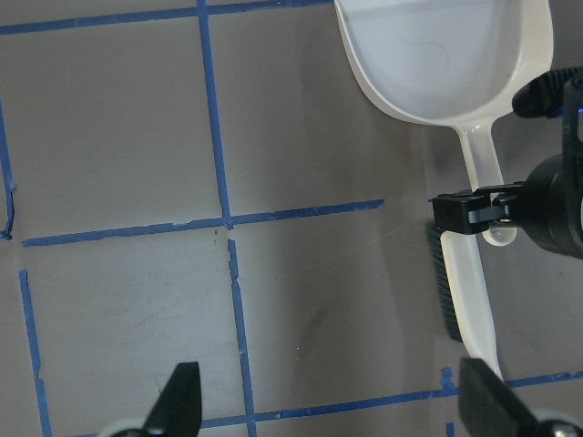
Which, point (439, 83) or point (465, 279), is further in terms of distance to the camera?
point (439, 83)

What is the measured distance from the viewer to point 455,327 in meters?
0.509

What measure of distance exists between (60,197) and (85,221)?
0.039m

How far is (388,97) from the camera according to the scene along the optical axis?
488mm

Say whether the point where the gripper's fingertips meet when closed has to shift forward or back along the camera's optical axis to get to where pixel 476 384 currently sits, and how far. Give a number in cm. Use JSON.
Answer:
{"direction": "back", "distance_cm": 2.9}

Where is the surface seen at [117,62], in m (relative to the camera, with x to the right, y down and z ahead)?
(-0.198, -0.178, 0.475)

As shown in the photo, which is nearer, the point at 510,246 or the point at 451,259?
the point at 451,259

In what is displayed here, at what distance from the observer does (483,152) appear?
16.72 inches

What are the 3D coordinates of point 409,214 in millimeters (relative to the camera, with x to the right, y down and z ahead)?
(137, -7, 500)

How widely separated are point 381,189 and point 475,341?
195mm

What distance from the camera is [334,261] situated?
50.0cm

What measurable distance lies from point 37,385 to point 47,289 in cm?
11.5

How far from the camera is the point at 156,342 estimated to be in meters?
0.496

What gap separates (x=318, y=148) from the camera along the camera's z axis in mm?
491

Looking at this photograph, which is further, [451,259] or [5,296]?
[5,296]

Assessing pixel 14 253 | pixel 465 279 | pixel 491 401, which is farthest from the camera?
pixel 14 253

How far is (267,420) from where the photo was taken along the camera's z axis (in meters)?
0.507

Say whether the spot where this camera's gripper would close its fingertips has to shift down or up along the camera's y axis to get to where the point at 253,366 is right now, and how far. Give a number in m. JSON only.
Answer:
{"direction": "down", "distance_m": 0.117}

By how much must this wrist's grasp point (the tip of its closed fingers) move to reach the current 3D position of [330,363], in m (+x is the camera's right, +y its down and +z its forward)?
(0.031, 0.115, 0.346)

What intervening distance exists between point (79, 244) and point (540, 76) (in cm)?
47.5

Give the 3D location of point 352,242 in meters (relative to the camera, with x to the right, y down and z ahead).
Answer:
(0.070, 0.027, 0.499)

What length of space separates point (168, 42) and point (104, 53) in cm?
7.2

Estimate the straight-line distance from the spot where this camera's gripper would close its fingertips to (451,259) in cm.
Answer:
33.2

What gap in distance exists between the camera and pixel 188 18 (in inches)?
18.72

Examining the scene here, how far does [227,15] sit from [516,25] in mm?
335

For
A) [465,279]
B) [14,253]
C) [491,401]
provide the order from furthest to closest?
[14,253] > [465,279] > [491,401]

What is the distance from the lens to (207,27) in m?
0.477
